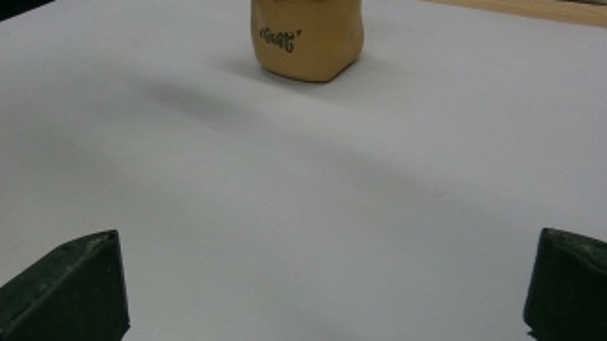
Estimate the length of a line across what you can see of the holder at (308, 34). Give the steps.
Actual span ≈ 8.1 cm
Edge pixels: (251, 36), (362, 36)
Span in pixels = 362 − 251 = 111 px
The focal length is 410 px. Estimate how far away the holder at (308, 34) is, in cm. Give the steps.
Distance = focal length × actual span ÷ span in pixels = 410 × 8.1 ÷ 111 = 29.9 cm
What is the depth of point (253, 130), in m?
0.267
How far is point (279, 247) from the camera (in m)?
0.195
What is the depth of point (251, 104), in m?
0.291
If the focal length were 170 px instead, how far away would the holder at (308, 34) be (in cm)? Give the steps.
Distance = focal length × actual span ÷ span in pixels = 170 × 8.1 ÷ 111 = 12.4 cm
